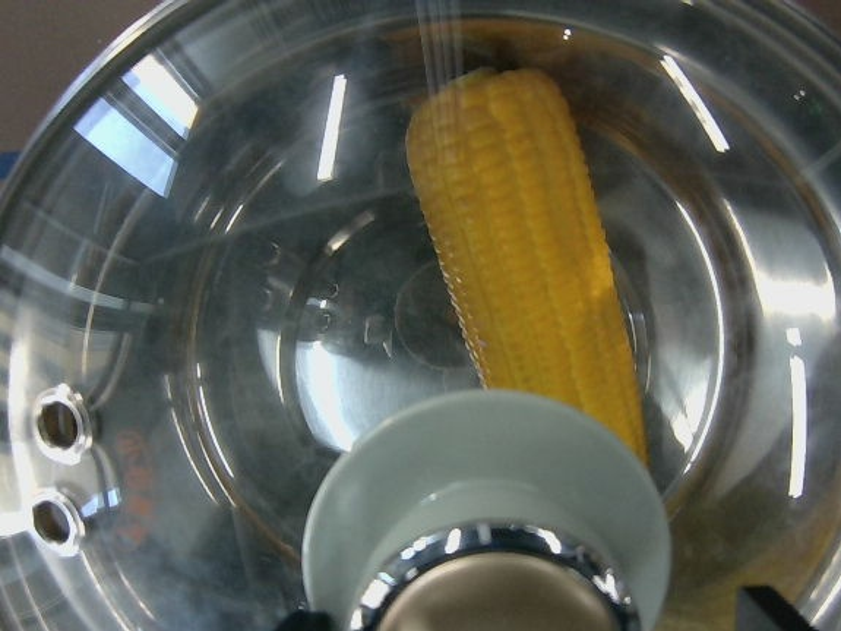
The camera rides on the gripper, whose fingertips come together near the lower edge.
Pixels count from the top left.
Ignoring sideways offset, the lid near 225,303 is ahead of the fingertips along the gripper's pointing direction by 6.9 centimeters.
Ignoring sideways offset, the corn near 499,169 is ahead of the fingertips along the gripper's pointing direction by 2.7 centimeters.
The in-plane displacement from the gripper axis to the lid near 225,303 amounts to 9.3 centimeters to the left and 6.8 centimeters up.
